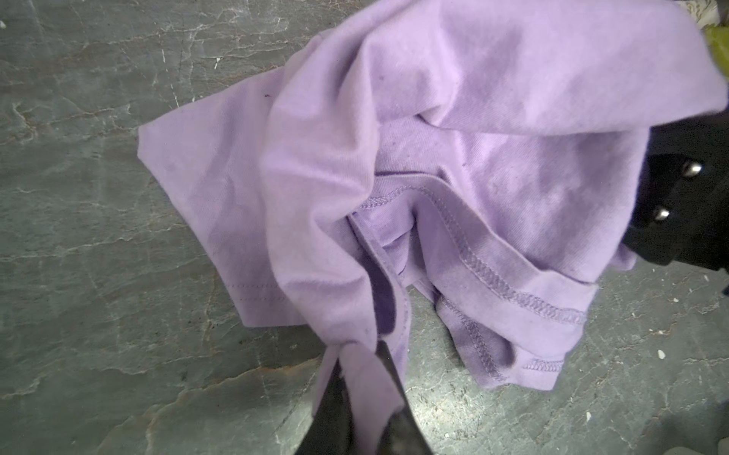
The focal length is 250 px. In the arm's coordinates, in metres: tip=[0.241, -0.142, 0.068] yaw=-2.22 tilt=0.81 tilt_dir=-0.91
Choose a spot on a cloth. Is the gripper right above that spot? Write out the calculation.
Cloth: pixel (473, 137)
Where the gripper would land: (335, 341)
Offset right in the picture ≈ 0.047 m
Offset up in the picture ≈ 0.086 m
Picture right, in the arm's axes = (cos(yaw), sin(yaw)) = (cos(-2.22), sin(-2.22)) = (-0.605, -0.797)
Picture up, in the arm's axes = (-sin(yaw), cos(yaw)) = (0.797, -0.605)
Move = offset right * picture right + offset up * picture up = 0.047 * (-0.605, -0.797) + 0.086 * (0.797, -0.605) = (0.040, -0.089) m
New position = tip + move = (0.241, -0.142) + (0.040, -0.089) = (0.281, -0.231) m
Length of the move = sqrt(0.040^2 + (-0.089)^2) = 0.098 m
Lined up (within 0.02 m)? 0.098 >= 0.02, so no
